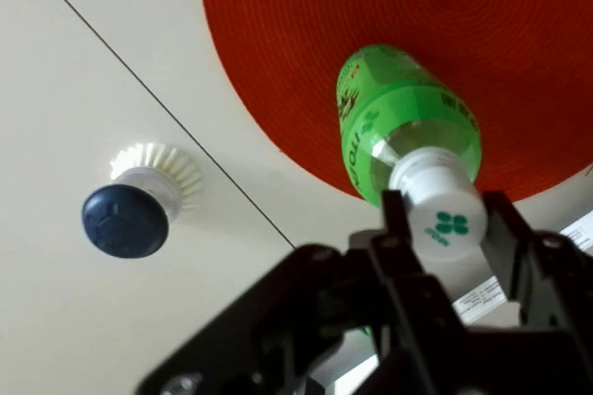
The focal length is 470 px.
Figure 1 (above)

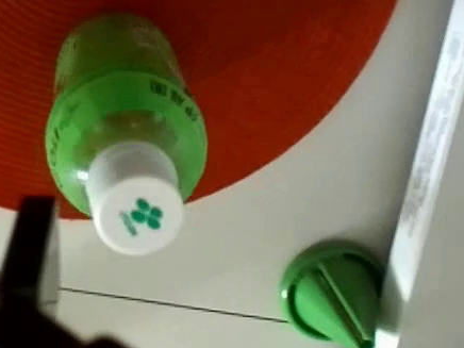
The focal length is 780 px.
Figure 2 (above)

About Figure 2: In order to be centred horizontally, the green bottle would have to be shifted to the right.
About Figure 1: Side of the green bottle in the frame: right.
